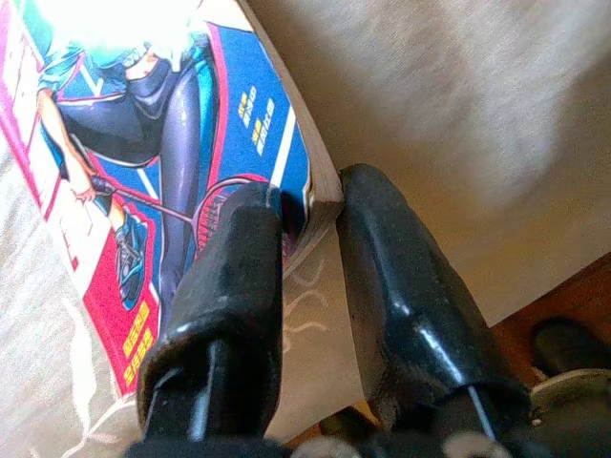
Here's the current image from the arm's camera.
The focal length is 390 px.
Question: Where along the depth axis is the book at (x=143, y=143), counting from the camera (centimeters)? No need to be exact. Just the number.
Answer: 13

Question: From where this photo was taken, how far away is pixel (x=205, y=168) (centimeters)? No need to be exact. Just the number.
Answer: 11

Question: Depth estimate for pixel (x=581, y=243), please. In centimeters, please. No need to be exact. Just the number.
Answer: 11

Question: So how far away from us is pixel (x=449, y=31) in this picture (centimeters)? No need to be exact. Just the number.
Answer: 9

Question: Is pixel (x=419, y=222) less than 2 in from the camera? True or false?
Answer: false

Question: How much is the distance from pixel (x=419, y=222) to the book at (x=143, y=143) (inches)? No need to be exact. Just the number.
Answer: 4

